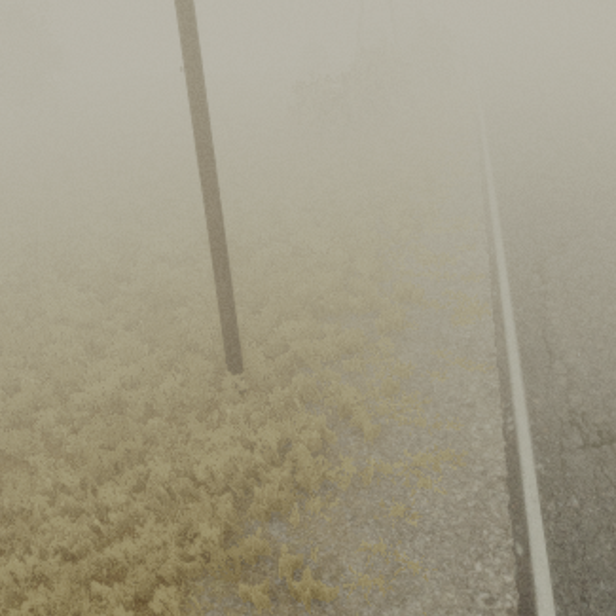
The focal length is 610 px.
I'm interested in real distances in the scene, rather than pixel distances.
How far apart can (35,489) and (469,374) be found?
24.1ft

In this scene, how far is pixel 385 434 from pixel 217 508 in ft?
9.44

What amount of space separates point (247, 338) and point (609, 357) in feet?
21.6

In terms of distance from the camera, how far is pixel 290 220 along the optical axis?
18.2 m

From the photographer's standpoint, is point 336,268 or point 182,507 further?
point 336,268

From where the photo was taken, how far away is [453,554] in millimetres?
7083

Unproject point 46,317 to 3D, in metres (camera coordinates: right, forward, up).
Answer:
(-6.00, 13.61, -0.26)

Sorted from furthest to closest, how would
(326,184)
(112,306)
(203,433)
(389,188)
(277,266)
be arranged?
(326,184), (389,188), (277,266), (112,306), (203,433)

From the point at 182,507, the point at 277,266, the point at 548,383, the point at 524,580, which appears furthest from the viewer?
the point at 277,266

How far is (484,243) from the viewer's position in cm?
1650

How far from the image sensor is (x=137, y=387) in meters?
10.5

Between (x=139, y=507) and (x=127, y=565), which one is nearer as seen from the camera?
(x=127, y=565)

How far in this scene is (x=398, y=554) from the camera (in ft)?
23.1

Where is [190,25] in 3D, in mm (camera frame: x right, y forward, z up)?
(-1575, 8488, 3624)

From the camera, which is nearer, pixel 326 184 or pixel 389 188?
pixel 389 188

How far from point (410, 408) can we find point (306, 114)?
21.7 meters

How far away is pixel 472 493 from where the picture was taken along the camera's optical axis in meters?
8.03

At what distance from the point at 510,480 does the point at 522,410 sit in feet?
5.30

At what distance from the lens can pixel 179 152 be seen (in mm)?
28910

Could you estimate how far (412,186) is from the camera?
2147cm

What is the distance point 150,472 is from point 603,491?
6063 millimetres
